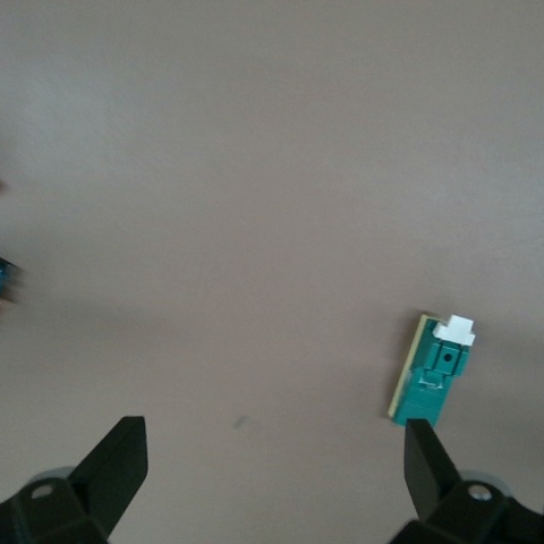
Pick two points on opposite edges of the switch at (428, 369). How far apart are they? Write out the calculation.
True span ≈ 5.4 cm
Opposite edges: (405, 361), (454, 379)
Span in pixels = √((454 − 405)² + (379 − 361)²) = 52 px
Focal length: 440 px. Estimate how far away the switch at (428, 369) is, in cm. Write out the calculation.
Distance = focal length × true span ÷ span in pixels = 440 × 5.4 ÷ 52 = 45.7 cm
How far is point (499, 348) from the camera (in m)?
0.50
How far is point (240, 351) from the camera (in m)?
0.48
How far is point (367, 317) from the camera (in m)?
0.48
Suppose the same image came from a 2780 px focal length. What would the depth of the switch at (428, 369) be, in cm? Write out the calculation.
Distance = focal length × true span ÷ span in pixels = 2780 × 5.4 ÷ 52 = 288.7 cm
